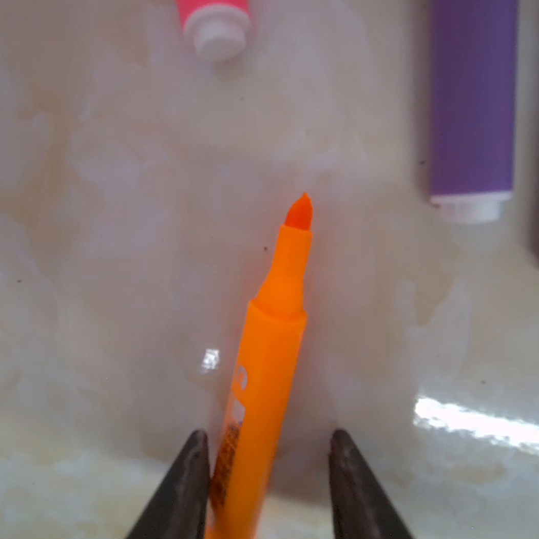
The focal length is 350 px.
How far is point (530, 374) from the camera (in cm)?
8.2
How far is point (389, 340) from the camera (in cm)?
8.5
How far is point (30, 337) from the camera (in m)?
0.102
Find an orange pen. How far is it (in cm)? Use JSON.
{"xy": [266, 373], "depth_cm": 7.7}
